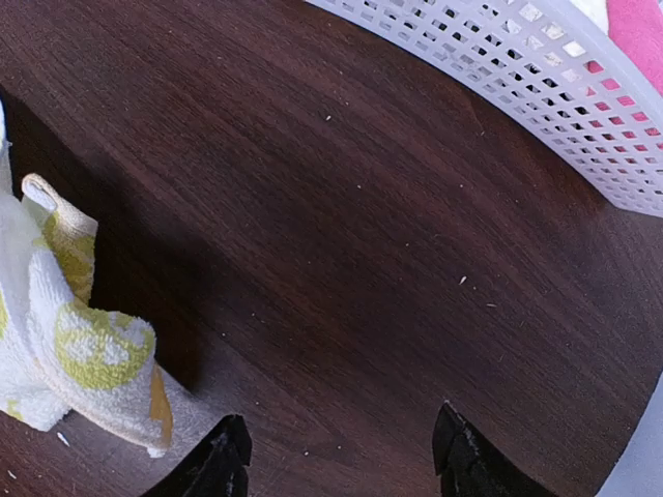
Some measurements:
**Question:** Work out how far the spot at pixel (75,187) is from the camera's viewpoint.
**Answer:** approximately 14.0 cm

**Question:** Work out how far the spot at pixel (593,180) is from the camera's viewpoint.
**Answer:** approximately 18.3 cm

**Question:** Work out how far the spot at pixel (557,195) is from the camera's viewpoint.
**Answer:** approximately 19.1 cm

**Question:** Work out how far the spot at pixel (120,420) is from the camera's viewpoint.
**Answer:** approximately 9.2 cm

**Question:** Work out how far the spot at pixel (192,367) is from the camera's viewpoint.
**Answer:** approximately 14.7 cm

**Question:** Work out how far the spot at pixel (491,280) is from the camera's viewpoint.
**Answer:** approximately 17.7 cm

